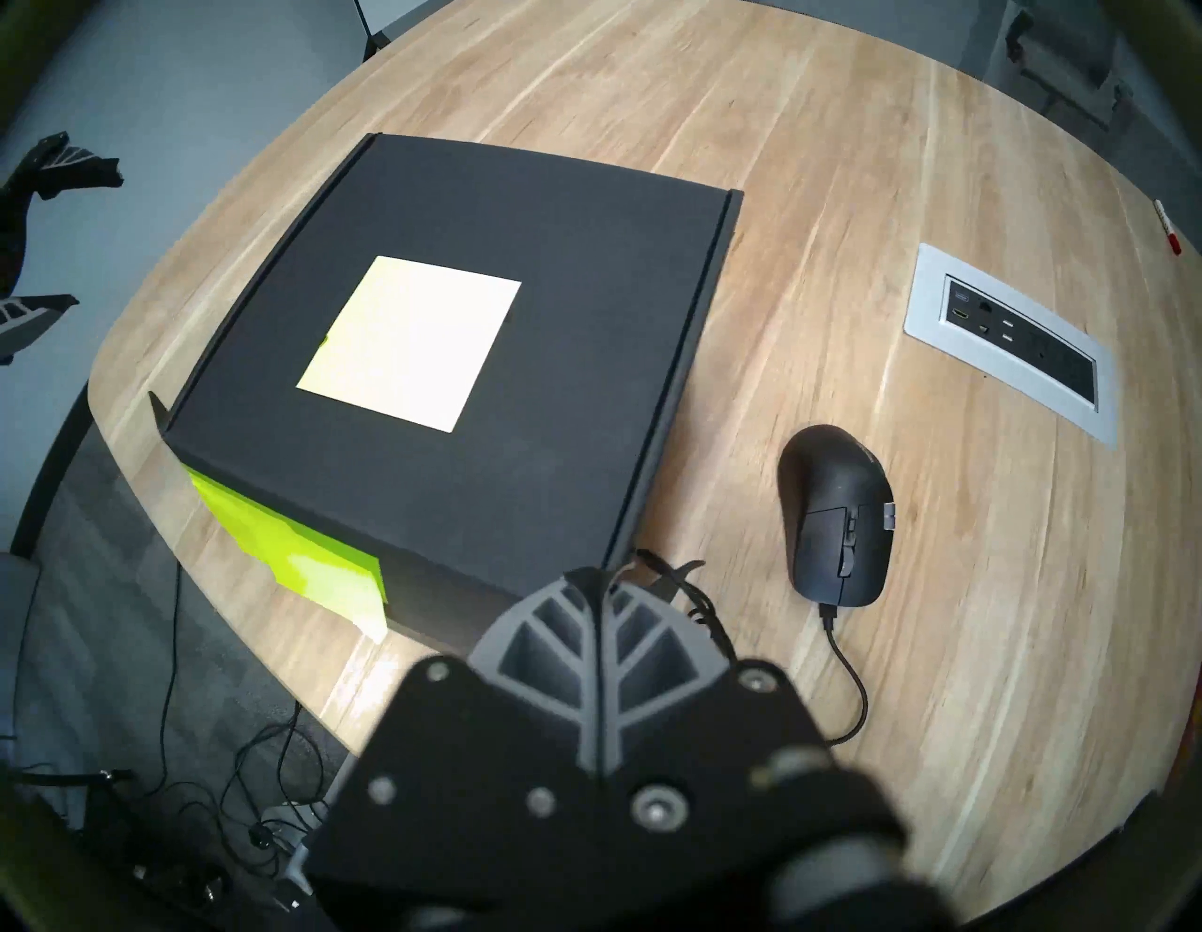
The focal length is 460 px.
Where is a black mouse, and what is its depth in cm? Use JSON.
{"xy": [834, 513], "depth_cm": 27.2}
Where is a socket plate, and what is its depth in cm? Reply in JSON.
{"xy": [1010, 350], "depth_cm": 34.8}
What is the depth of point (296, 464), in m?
0.173
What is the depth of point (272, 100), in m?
1.374
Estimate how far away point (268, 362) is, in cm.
19.2
